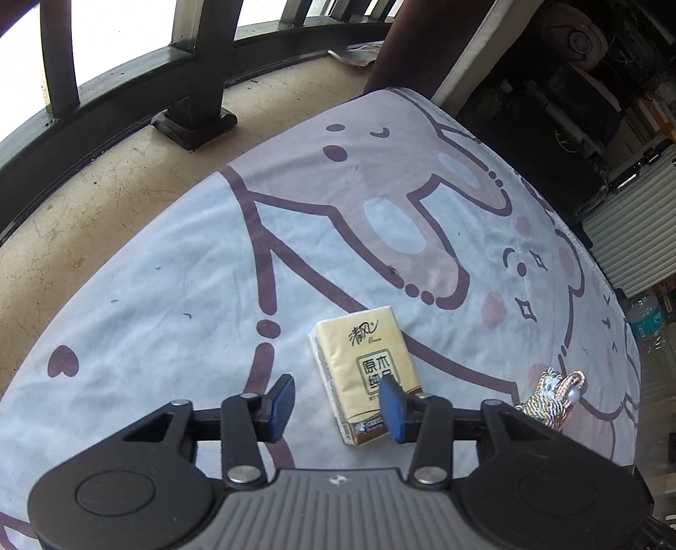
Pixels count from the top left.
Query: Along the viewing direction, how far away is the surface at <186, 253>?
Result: 194 millimeters
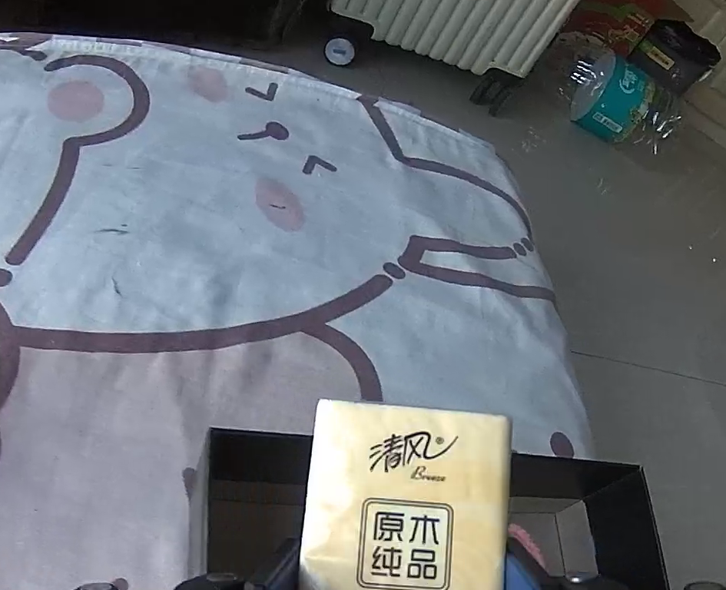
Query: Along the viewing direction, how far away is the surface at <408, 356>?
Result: 315 millimeters
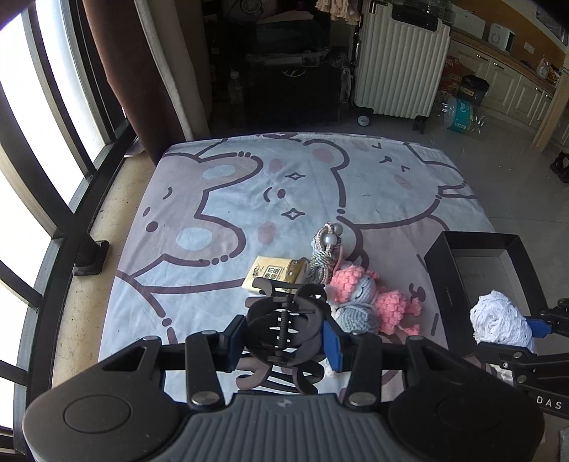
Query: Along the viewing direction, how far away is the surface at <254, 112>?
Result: 816 millimeters
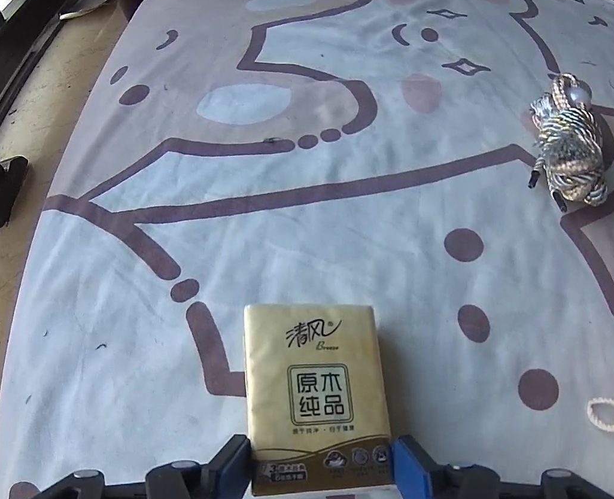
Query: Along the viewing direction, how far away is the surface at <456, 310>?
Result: 201 millimeters
